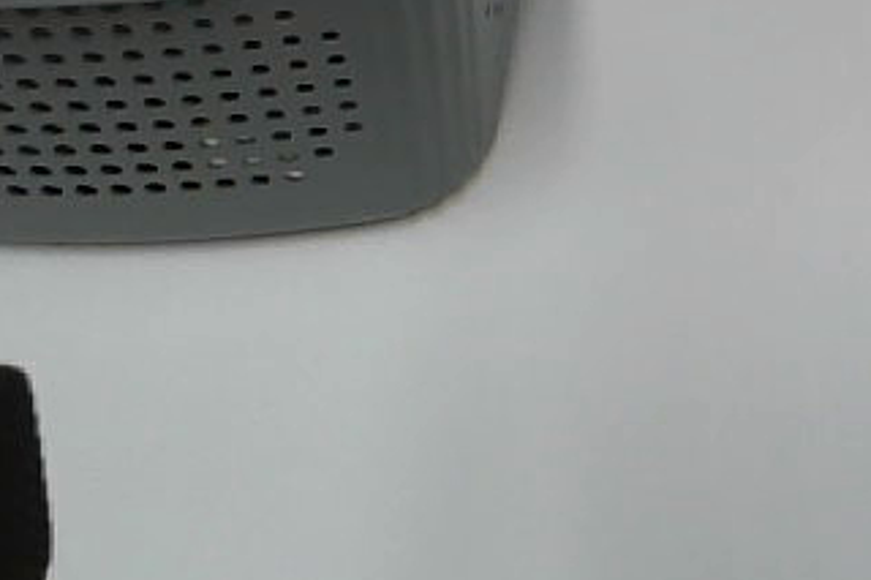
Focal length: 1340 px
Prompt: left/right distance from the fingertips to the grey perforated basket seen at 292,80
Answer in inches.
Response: It comes to 2.9 in to the left.

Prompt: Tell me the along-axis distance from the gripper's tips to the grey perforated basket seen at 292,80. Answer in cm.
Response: About 24.7 cm along the axis.

